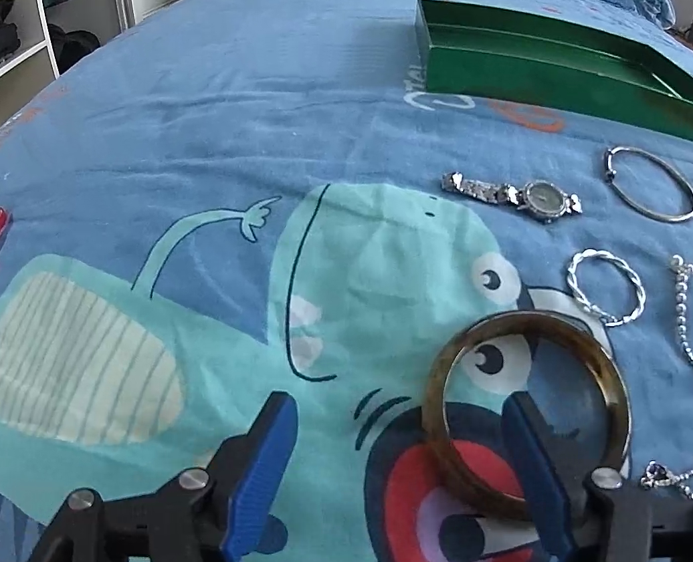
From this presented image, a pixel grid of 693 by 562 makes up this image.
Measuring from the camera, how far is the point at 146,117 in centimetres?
27.2

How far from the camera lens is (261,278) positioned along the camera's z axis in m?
0.166

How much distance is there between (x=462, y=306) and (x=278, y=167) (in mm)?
121

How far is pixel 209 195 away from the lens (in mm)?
200

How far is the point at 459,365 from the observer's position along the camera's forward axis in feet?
0.451

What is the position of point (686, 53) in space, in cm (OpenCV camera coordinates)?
(72.7, -52.2, 56.7)

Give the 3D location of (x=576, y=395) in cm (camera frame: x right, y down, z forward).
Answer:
(8.1, 4.1, 12.5)

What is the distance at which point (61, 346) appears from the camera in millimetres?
152

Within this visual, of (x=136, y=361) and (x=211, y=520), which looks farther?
(x=136, y=361)

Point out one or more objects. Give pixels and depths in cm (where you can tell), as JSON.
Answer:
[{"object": "watch", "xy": [513, 192], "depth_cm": 18.8}, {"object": "empty green tray", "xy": [574, 60], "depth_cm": 34.1}, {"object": "dark tortoiseshell bangle", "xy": [617, 407]}]

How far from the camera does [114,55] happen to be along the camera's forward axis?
45.6cm

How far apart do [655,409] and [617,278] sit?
64 millimetres

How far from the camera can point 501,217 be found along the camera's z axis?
0.589 ft

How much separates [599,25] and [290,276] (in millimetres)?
799

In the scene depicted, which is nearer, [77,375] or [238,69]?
[77,375]

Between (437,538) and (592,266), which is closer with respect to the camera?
(437,538)

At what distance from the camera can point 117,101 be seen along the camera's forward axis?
1.023ft

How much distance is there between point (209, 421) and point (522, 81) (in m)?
0.269
